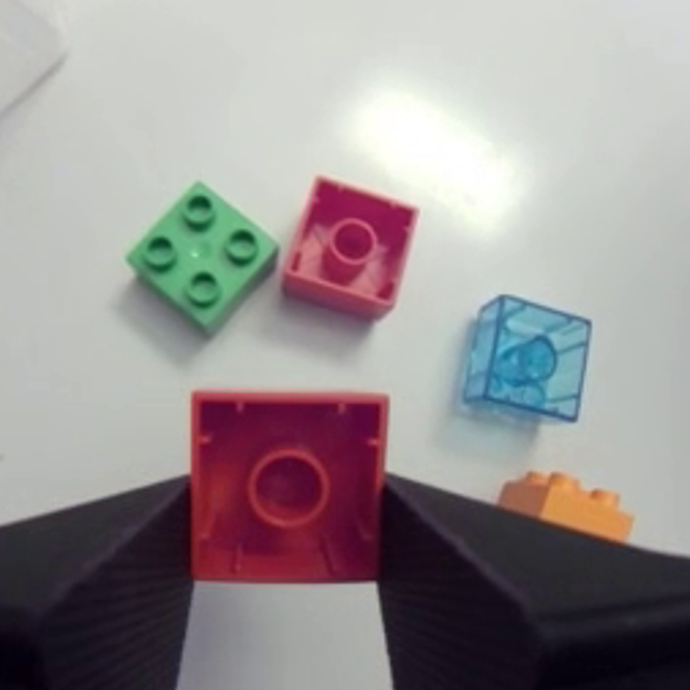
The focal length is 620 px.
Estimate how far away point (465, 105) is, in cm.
20.8
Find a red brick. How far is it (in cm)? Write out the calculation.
Position in the image: (290, 486)
Opposite edges: (287, 394), (287, 582)
Span in pixels = 582 - 394 = 188 px
Real span: about 3.3 cm
Distance from the camera = focal length * real span / span in pixels = 620 * 3.3 / 188 = 10.9 cm
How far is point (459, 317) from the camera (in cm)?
19.2
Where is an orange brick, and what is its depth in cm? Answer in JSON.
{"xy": [565, 505], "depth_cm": 15.1}
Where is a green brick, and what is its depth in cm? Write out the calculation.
Position in the image: (203, 249)
Opposite edges: (165, 299), (242, 214)
Span in pixels = sqrt((242 - 165)^2 + (299 - 214)^2) = 115 px
Real span: about 3.2 cm
Distance from the camera = focal length * real span / span in pixels = 620 * 3.2 / 115 = 17.3 cm
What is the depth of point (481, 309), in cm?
18.5
